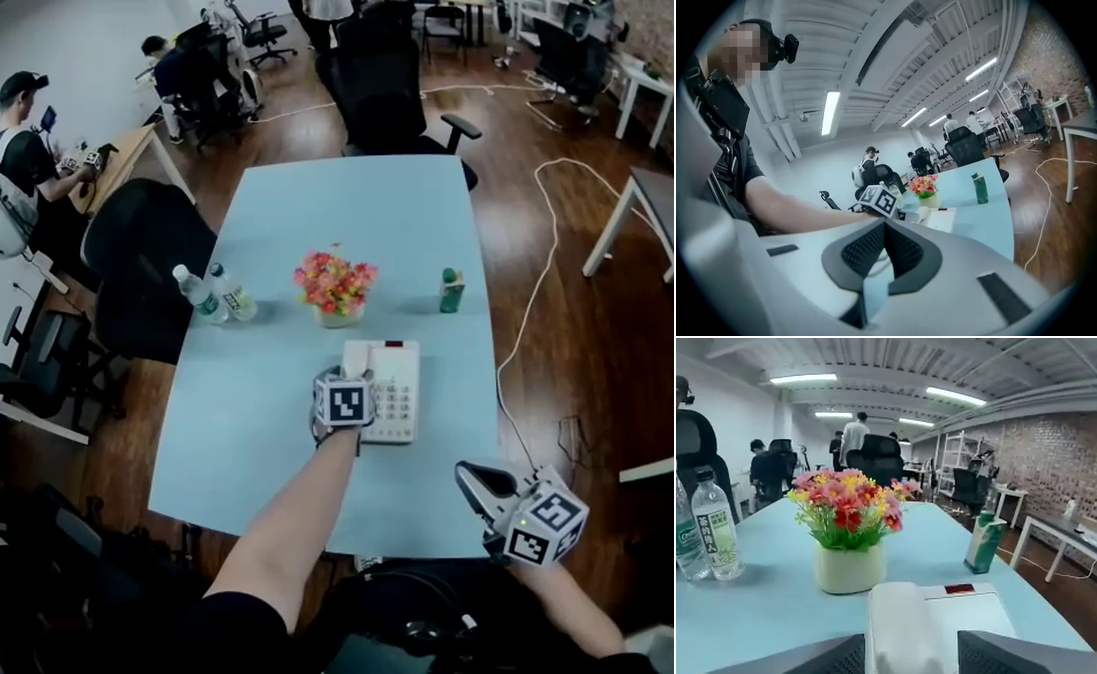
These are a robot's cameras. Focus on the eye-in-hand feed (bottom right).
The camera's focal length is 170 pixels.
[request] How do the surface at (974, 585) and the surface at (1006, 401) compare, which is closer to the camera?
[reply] The surface at (974, 585).
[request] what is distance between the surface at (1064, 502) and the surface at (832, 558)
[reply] 3.46 m.
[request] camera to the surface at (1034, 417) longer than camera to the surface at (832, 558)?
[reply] Yes.
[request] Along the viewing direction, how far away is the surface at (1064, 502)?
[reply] 2.04 m.
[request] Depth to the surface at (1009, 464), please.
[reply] 3.32 m.
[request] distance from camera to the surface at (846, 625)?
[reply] 0.20 m.
